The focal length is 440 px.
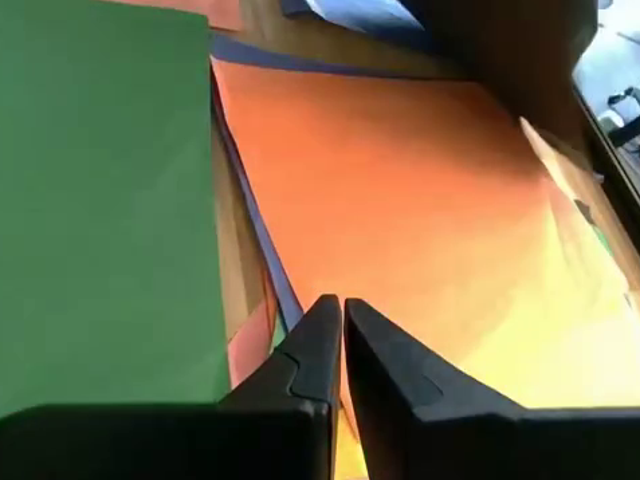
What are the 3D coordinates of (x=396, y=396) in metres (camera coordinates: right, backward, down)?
(0.011, -0.066, 0.024)

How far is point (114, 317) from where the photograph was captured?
18.4cm

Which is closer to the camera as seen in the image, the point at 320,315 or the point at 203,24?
the point at 320,315

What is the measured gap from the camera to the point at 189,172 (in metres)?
0.235

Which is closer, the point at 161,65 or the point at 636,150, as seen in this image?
the point at 161,65

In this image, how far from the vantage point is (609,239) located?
0.412 m

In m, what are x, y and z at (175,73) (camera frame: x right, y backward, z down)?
(-0.089, -0.263, -0.103)

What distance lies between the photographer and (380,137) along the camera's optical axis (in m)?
0.325

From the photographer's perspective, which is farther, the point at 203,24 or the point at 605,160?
the point at 605,160

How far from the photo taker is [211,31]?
0.971 ft

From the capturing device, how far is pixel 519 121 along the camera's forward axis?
43.2 centimetres

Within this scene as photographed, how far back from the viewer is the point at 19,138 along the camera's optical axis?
20.0 cm

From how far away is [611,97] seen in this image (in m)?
2.855

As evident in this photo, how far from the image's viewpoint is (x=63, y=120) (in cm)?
21.5

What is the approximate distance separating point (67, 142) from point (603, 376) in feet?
1.230

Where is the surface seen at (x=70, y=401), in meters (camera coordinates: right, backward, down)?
(-0.098, -0.165, 0.063)

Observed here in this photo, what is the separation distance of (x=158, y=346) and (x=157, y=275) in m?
0.034

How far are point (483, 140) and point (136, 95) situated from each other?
289 millimetres

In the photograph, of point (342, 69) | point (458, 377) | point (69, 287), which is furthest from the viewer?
point (342, 69)

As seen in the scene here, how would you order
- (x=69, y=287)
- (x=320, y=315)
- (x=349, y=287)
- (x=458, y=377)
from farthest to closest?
1. (x=349, y=287)
2. (x=69, y=287)
3. (x=320, y=315)
4. (x=458, y=377)

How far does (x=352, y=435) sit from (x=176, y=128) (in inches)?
7.44

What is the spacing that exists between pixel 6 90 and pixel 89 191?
68 millimetres

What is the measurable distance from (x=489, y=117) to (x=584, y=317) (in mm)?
195
